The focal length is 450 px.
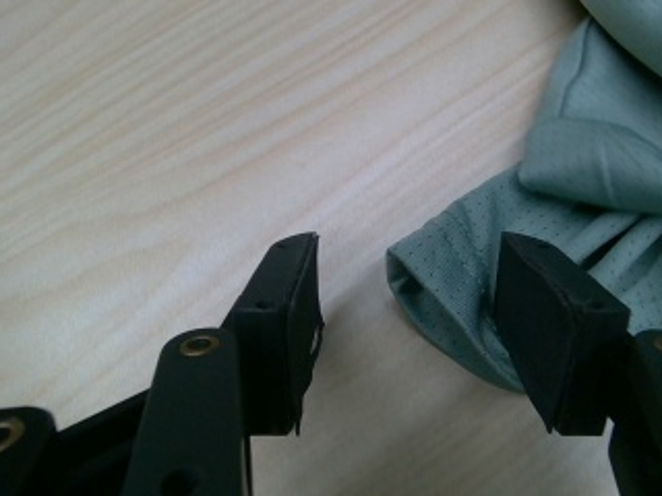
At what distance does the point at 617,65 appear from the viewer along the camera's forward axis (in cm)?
11.9

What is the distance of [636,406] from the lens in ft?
0.198

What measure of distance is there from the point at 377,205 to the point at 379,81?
0.045 metres

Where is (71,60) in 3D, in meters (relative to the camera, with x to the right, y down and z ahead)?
(-0.093, -0.067, 0.169)

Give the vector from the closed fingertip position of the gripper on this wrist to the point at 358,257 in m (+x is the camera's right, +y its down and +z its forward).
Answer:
(-0.012, -0.005, 0.007)

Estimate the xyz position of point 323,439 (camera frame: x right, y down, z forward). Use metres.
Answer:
(-0.001, 0.044, 0.103)

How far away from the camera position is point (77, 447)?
0.066m

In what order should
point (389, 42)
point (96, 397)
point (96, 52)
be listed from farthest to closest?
point (96, 52)
point (389, 42)
point (96, 397)

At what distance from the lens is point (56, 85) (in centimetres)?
16.5

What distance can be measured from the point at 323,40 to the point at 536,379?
5.03 inches

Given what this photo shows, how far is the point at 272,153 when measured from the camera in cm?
13.8

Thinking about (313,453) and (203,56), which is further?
(203,56)

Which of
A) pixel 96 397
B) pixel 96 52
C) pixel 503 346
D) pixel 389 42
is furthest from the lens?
pixel 96 52

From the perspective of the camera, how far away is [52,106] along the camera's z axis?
6.33 inches

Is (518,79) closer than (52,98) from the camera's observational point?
Yes

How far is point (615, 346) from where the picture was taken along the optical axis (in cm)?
6.4

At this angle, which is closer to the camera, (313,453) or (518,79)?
(313,453)

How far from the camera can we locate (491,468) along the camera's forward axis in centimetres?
9.5

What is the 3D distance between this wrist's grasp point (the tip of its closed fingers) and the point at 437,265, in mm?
20

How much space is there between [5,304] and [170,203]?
5.2 centimetres

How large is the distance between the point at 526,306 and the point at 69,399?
11.1 centimetres

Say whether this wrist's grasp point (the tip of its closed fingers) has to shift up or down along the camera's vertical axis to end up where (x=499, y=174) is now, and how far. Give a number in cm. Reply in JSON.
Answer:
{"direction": "up", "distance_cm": 2.5}

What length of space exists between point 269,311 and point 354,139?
0.078 meters

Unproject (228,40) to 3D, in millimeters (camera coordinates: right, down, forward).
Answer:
(-35, -73, 161)

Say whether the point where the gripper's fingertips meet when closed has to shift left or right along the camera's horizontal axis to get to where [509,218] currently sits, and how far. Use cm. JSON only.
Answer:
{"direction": "right", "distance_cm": 2.1}

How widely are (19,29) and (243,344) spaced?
179 mm

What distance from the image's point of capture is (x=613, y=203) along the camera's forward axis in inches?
3.63
